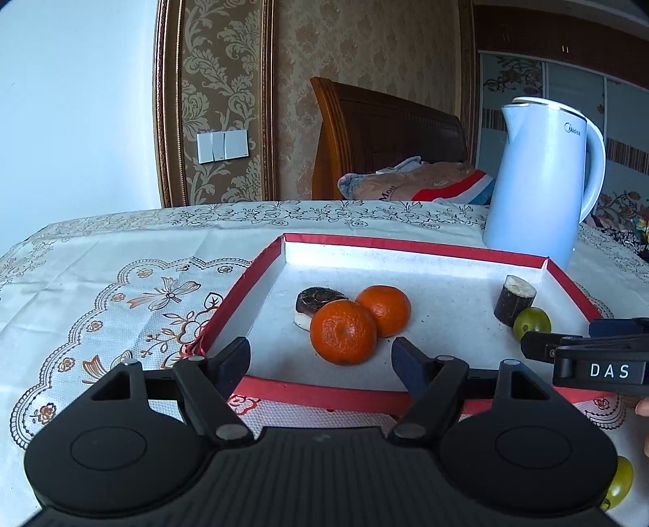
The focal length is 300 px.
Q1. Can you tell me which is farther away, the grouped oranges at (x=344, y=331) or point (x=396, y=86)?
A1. point (x=396, y=86)

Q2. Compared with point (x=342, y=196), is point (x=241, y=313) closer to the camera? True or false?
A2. true

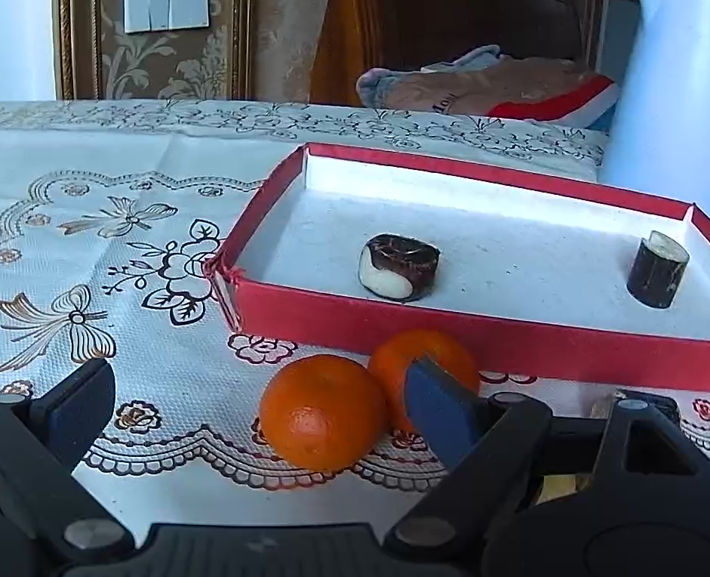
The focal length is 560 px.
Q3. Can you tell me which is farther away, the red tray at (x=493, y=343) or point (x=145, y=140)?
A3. point (x=145, y=140)

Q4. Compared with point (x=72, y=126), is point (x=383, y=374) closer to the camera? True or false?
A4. true

